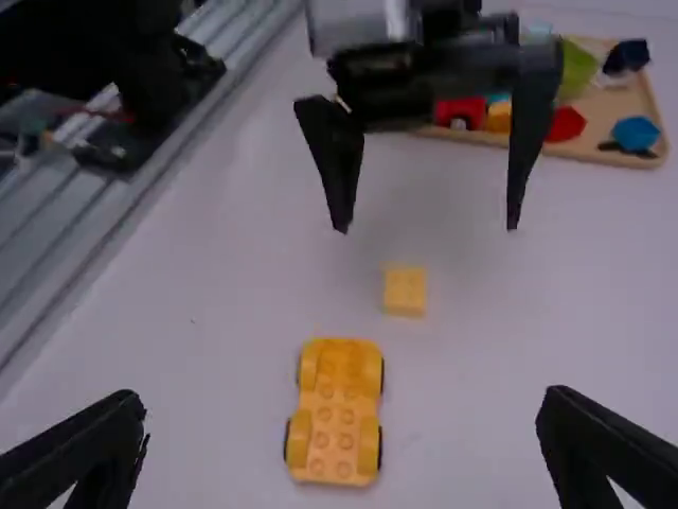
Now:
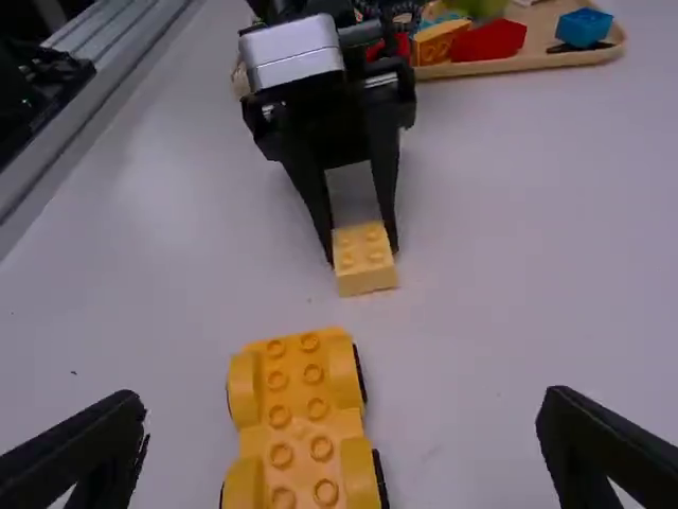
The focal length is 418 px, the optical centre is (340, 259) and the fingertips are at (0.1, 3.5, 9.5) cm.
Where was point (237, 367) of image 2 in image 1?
[308, 350]
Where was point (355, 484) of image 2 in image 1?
[365, 442]
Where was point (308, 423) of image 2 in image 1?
[343, 399]
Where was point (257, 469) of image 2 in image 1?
[310, 417]
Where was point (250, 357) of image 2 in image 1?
[317, 346]
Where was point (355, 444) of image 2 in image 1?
[369, 420]
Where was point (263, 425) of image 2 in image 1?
[315, 393]
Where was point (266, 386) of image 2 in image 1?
[322, 368]
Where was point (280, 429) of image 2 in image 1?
[326, 398]
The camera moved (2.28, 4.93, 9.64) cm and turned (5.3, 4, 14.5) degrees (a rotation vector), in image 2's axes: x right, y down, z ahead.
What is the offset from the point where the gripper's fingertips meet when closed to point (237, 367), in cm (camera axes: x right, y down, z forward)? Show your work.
Match in image 1: (308, 350)
Lens distortion: small
Corrected for the turn = (308, 350) rotated by (-5.3, -4, -14.5) degrees = (307, 401)
Shift in x = 307 - 237 = 70 px
Pixels from centre = 307 - 340 = -33 px
Depth = (focal length * move right - pixels from centre * move ahead) / shift = (418 * 2.28 - (-33) * 9.64) / 70 = (953.04 - (-318.12)) / 70 = 1271.16 / 70 = 18.2 cm
Right of the camera = (x - centre x) * depth / focal length = (237 - 340) * 18.2 / 418 = -4.5 cm
Down from the camera = (y - centre y) * depth / focal length = (367 - 259) * 18.2 / 418 = 4.7 cm
From the fingertips = (right, down, depth) - fingertips = (-4.5, 4.7, 18.2) - (0.1, 3.5, 9.5) = (-4.6, 1.2, 8.7) cm
Between the fingers? no
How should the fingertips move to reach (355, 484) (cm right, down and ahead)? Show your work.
Match in image 1: (365, 442)
Lens distortion: small
Corrected for the turn = (365, 442) rotated by (-5.3, -4, -14.5) degrees = (388, 479)
Shift in x = 388 - 355 = 33 px
Pixels from centre = 388 - 340 = 48 px
Depth = (focal length * move right - pixels from centre * move ahead) / shift = (418 * 2.28 - 48 * 9.64) / 33 = (953.04 - 462.72) / 33 = 490.32 / 33 = 14.9 cm
Right of the camera = (x - centre x) * depth / focal length = (355 - 340) * 14.9 / 418 = 0.5 cm
Down from the camera = (y - centre y) * depth / focal length = (484 - 259) * 14.9 / 418 = 8.0 cm
From the fingertips = (right, down, depth) - fingertips = (0.5, 8.0, 14.9) - (0.1, 3.5, 9.5) = (0.4, 4.5, 5.4) cm
Between the fingers? no
